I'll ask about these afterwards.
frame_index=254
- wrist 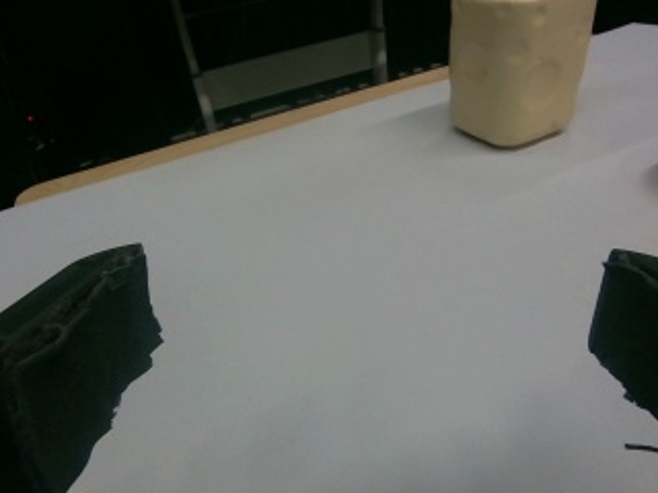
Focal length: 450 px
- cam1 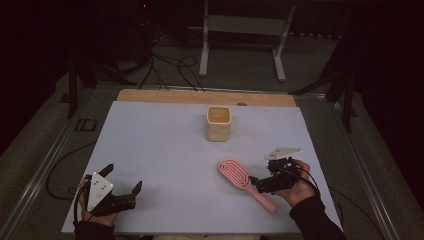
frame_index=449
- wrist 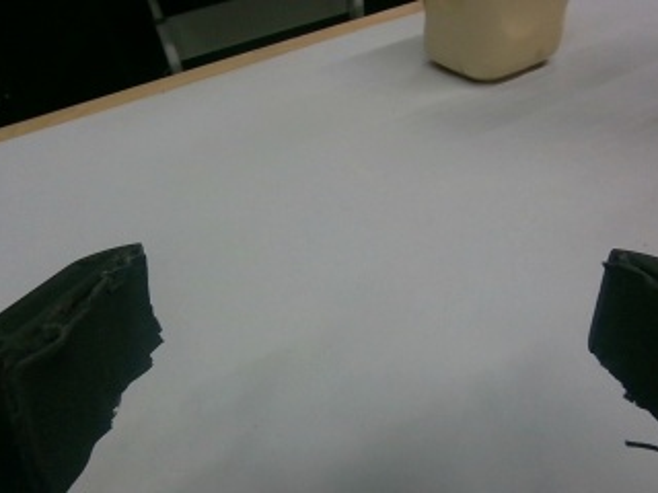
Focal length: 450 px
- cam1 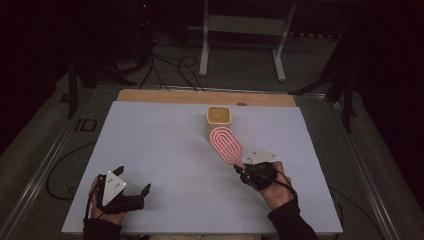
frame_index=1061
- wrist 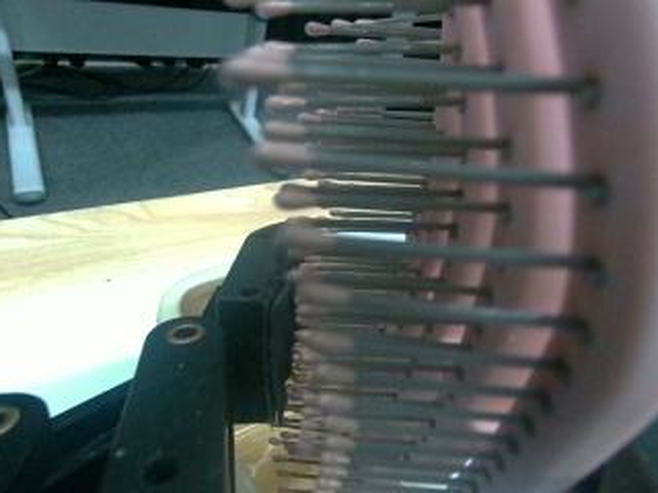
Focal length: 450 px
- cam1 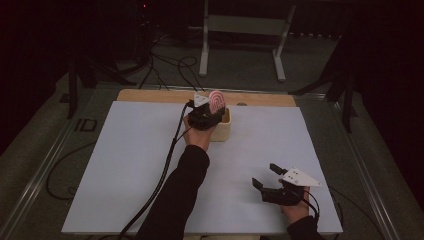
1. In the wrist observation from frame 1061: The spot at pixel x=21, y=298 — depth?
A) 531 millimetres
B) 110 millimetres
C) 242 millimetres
C
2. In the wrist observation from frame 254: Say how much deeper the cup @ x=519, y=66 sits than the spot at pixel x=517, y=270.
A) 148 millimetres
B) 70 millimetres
B
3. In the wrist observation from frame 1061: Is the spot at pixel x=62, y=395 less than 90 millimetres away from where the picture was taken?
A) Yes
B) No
B
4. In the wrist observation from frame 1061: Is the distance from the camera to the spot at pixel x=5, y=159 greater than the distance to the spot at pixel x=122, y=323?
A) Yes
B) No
A
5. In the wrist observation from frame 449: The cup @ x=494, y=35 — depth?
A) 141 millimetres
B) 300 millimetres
B
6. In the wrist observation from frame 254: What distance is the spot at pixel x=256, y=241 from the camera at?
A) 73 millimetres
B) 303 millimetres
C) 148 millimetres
B
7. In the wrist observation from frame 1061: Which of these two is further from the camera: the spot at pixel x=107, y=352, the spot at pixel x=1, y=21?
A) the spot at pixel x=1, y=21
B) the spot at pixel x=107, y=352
A
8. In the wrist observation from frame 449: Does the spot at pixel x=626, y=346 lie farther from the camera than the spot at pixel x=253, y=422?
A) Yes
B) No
B
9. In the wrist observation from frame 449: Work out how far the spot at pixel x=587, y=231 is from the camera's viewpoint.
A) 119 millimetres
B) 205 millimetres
B
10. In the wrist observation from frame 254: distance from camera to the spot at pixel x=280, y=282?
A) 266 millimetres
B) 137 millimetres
A
